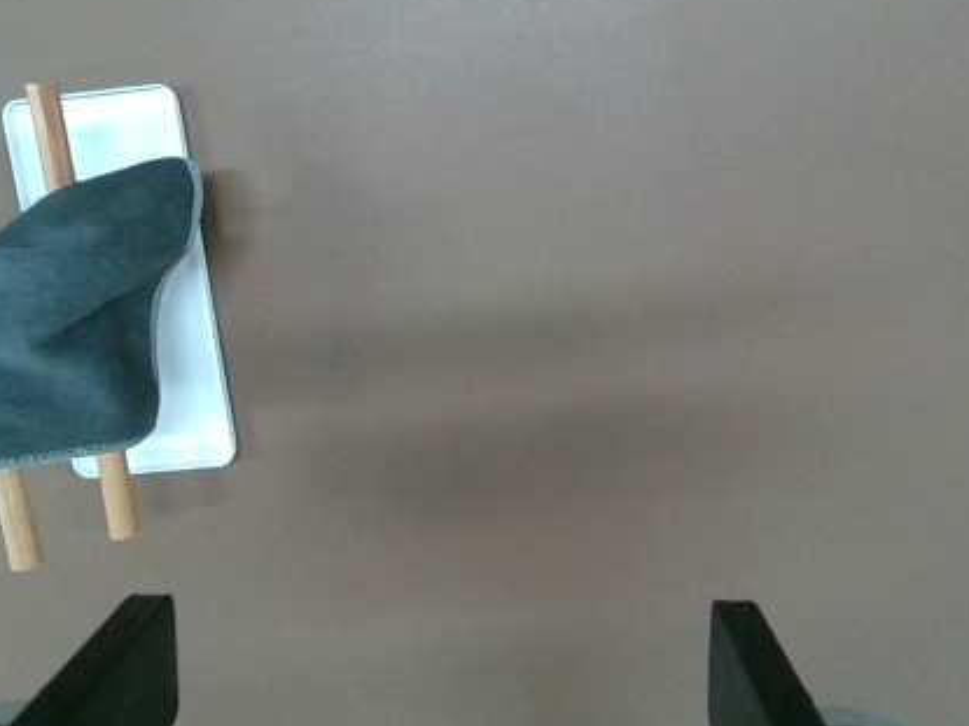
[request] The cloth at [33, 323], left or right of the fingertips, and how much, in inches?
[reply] Roughly 8.4 inches left.
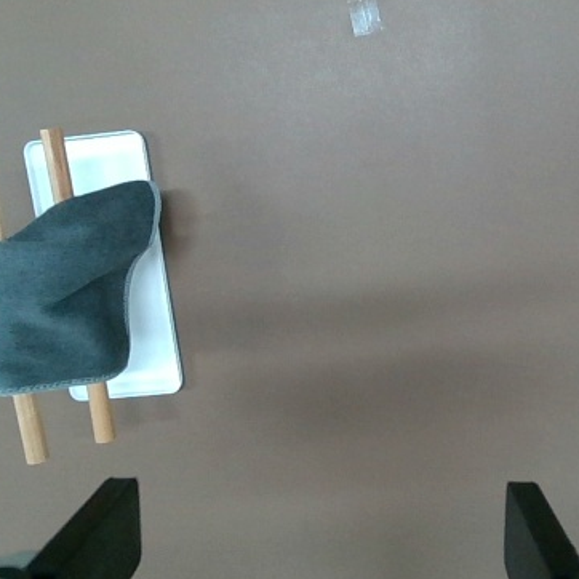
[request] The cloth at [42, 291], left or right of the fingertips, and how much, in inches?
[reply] Roughly 8.4 inches left.
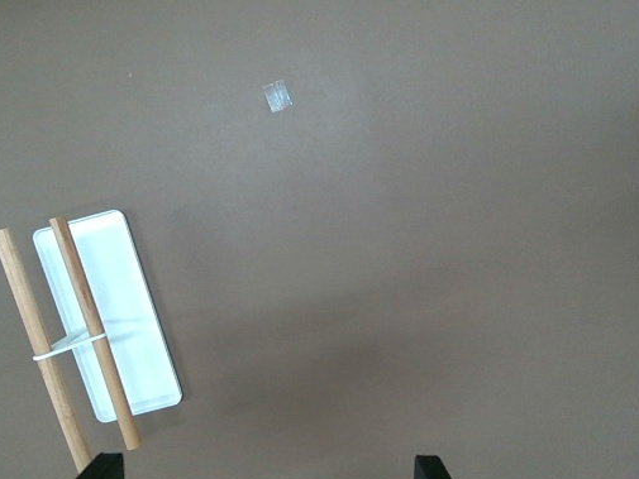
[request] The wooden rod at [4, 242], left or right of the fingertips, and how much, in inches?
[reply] Roughly 10.0 inches left.
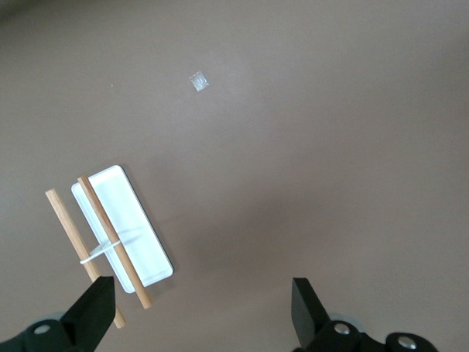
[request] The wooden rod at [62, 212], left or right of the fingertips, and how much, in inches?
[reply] Roughly 9.2 inches left.
